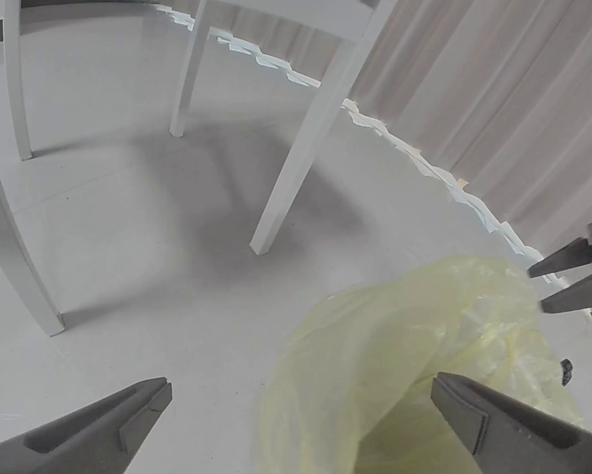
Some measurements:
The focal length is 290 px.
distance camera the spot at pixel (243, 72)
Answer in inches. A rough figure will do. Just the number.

45

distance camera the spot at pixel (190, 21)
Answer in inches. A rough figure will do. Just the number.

60

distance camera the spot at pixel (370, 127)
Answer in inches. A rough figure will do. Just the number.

49

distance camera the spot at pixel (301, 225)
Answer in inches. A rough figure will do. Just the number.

23

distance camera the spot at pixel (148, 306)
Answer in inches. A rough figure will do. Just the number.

14

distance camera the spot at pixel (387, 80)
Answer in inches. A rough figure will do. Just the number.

45

